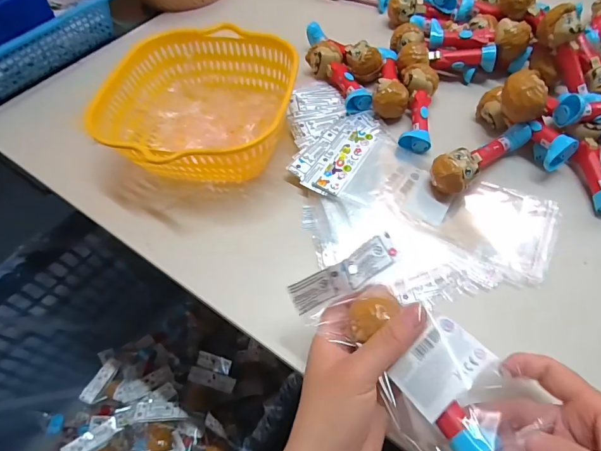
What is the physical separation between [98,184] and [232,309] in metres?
0.22

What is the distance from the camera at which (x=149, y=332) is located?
1.07 metres

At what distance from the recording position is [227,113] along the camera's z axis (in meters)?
0.48

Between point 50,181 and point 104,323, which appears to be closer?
point 50,181

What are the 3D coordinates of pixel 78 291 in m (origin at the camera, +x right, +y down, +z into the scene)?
(-0.521, 0.156, 0.953)

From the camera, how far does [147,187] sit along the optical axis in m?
0.44

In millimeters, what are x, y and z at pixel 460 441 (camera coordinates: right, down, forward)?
(93, 125, 210)

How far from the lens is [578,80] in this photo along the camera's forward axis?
42.0 cm

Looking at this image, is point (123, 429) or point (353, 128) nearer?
point (353, 128)

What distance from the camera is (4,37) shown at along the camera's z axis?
54.1 centimetres

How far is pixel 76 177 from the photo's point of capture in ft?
1.51

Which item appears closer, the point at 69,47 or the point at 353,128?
the point at 353,128

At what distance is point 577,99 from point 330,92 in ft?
0.93

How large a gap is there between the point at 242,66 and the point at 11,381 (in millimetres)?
913

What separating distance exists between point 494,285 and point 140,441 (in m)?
0.73

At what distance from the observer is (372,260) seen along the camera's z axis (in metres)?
0.29

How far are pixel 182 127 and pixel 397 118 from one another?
0.863 feet

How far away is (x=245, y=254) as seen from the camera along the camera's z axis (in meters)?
0.39

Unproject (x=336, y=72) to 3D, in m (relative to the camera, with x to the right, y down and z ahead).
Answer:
(0.048, -0.198, 0.481)

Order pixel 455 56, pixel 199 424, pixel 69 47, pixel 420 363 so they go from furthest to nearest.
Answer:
pixel 199 424 > pixel 69 47 > pixel 455 56 > pixel 420 363

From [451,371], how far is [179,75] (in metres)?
0.46

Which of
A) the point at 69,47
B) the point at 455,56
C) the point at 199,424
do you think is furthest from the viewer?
the point at 199,424

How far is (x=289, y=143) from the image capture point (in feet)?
1.49
